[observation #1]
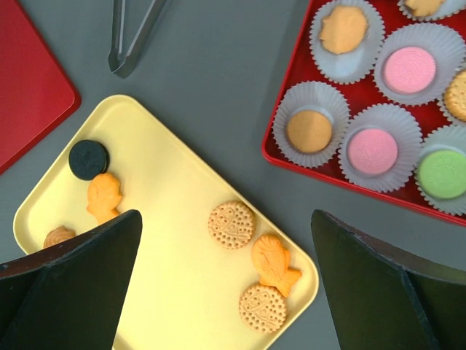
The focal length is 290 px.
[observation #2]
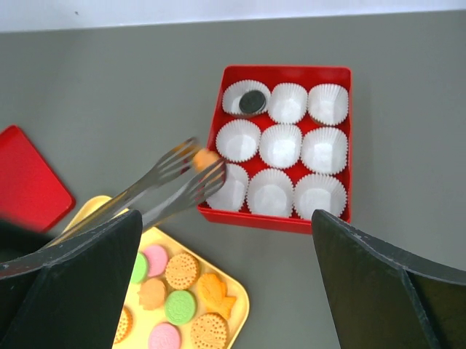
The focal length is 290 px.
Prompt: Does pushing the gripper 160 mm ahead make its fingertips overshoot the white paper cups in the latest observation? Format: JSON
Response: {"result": false}

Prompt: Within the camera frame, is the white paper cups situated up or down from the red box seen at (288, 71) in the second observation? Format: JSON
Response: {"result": "down"}

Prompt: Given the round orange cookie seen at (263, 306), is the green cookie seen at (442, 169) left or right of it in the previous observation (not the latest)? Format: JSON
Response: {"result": "right"}

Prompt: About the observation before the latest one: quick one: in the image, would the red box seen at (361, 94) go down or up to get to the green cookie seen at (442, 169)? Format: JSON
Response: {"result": "down"}

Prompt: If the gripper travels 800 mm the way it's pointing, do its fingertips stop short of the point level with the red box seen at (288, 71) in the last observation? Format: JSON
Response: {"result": false}

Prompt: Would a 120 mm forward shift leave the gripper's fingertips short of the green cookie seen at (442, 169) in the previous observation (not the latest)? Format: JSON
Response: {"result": false}

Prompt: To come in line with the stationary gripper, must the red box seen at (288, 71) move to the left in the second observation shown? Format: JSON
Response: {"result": true}

